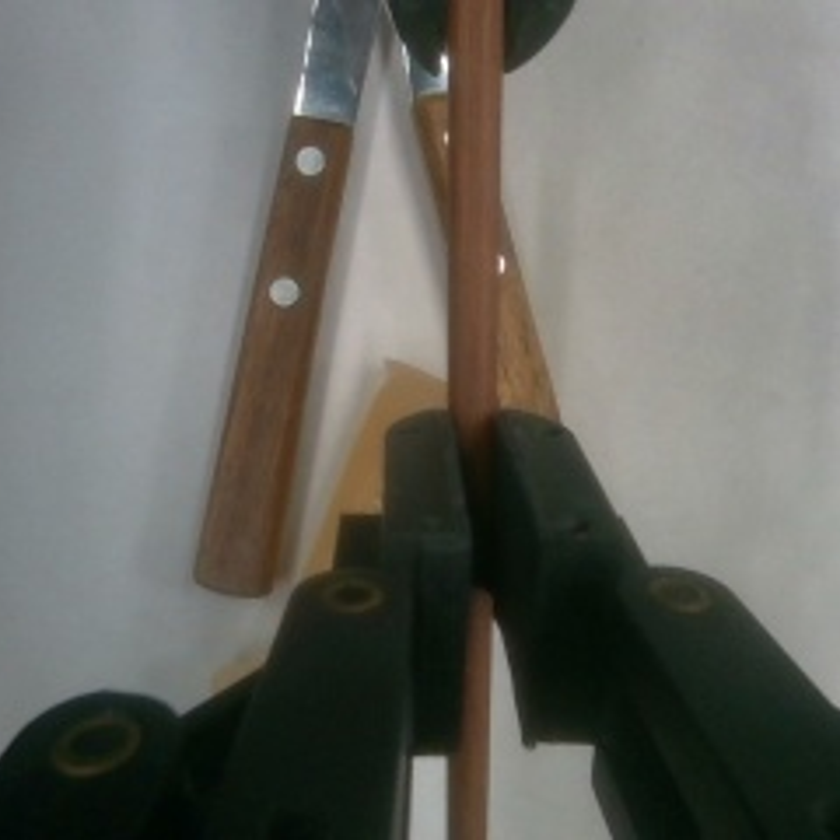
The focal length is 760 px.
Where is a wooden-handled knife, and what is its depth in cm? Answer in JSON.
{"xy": [250, 484], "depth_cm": 15.3}
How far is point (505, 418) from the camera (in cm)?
9.3
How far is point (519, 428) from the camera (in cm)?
9.1
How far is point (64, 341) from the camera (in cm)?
15.5
